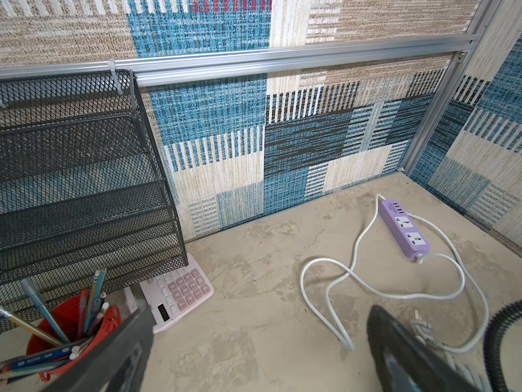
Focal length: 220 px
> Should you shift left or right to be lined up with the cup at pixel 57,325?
left
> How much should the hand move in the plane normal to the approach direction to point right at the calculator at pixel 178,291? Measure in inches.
7 in to the left and 11 in down
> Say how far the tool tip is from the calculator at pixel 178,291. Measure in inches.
~16 in
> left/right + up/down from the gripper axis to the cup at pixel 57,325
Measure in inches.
12 in to the left and 9 in down
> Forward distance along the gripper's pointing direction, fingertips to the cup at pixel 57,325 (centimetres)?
~14 cm
